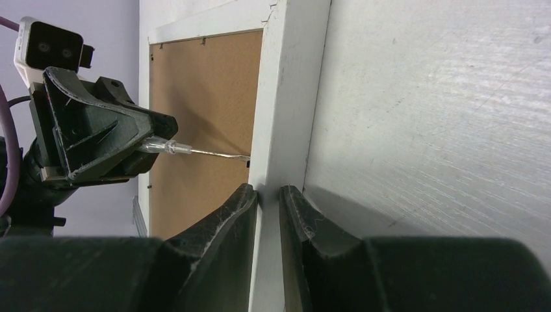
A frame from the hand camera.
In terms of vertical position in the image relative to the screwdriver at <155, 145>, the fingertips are further down.
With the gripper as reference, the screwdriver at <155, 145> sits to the left.
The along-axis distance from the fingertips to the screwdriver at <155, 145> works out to 0.060 m.
